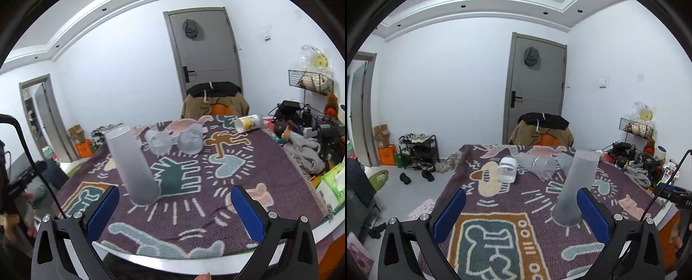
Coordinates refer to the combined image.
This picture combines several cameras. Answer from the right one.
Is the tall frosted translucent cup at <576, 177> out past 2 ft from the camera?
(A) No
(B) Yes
A
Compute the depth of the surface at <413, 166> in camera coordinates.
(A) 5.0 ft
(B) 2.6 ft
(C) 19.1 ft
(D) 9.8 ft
A
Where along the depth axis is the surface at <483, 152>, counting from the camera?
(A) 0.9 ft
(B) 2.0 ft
B
